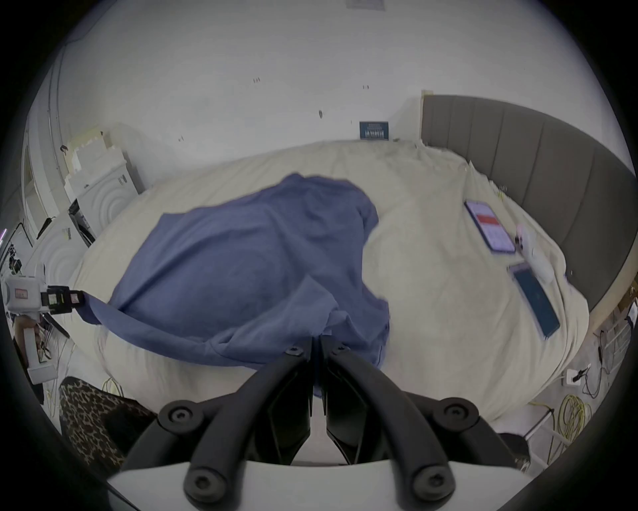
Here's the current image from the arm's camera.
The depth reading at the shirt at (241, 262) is 308 millimetres.
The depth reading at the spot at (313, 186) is 402 millimetres.
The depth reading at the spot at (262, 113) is 872 millimetres.
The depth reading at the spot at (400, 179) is 458 millimetres.
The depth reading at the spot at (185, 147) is 963 millimetres.
